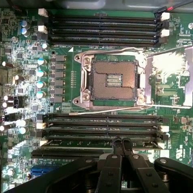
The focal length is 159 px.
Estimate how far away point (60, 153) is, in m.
0.20
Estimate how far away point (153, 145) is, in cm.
18.5
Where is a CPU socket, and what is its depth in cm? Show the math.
Location: (112, 83)
Edges: (91, 79), (137, 81)
Size in the image = sqrt((137 - 91)**2 + (81 - 79)**2) = 46 px
True size ~ 5.8 cm
Depth = focal length * true size / size in the image = 159 * 5.8 / 46 = 20.0 cm
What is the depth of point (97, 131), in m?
0.20
